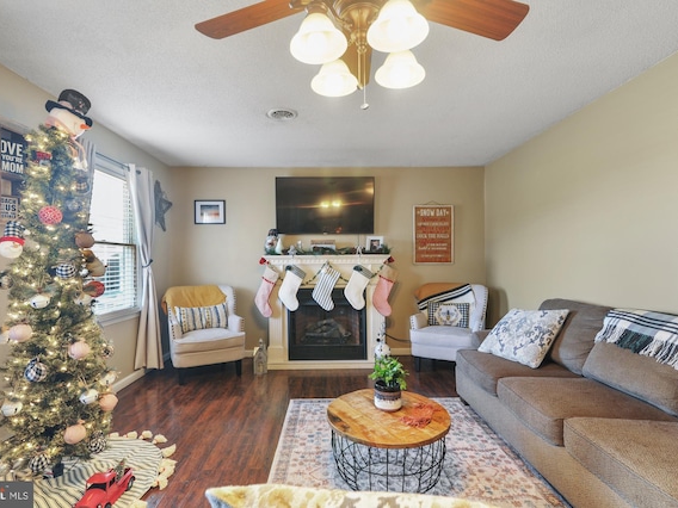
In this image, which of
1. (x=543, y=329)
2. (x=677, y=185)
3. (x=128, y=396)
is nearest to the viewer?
(x=677, y=185)

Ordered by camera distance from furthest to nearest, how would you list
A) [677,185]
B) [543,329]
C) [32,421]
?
[543,329], [677,185], [32,421]

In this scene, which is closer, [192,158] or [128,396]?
[128,396]

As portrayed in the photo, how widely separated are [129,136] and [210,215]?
1335 mm

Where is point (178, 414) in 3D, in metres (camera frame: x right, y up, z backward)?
(-1.31, -1.31, -2.77)

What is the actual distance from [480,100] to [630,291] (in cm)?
173

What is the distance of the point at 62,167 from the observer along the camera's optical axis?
1.92 metres

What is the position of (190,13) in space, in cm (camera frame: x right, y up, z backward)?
(-73, 117, -166)

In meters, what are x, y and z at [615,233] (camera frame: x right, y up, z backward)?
(2.02, 0.15, -2.55)

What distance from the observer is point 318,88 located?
1465 millimetres

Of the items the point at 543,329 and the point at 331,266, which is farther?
the point at 331,266

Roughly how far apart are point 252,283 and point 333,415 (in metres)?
2.77

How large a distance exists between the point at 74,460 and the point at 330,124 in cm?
304

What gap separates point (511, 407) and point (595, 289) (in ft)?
4.35

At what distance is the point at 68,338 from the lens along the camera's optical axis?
192cm

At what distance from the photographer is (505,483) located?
6.32 ft

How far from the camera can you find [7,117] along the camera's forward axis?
7.02ft

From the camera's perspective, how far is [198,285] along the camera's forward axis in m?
4.25

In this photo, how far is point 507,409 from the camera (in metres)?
2.19

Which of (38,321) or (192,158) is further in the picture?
(192,158)

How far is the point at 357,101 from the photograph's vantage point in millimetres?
2615

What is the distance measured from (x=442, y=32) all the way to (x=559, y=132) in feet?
6.23

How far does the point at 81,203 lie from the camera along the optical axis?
1.99 metres
